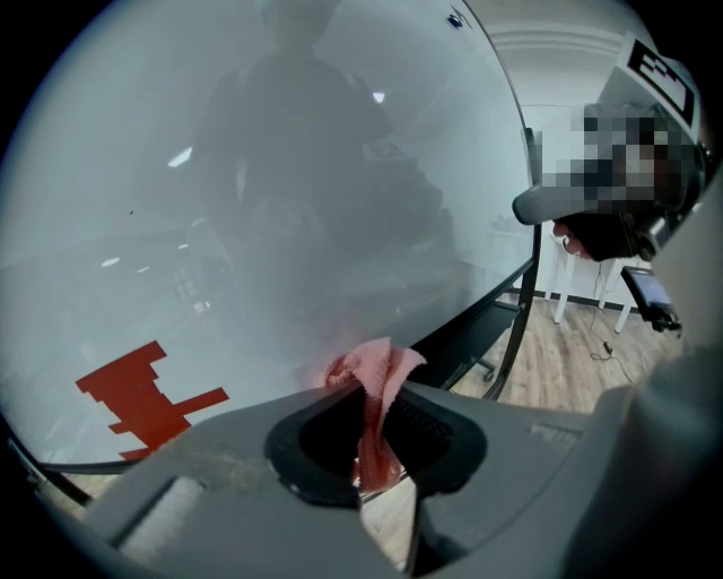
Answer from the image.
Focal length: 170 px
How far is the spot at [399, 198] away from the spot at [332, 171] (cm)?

4.9 cm.

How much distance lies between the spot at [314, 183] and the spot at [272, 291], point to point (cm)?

6.0 cm.

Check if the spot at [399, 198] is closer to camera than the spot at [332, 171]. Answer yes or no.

No.

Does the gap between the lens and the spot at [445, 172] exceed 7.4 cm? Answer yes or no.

Yes.

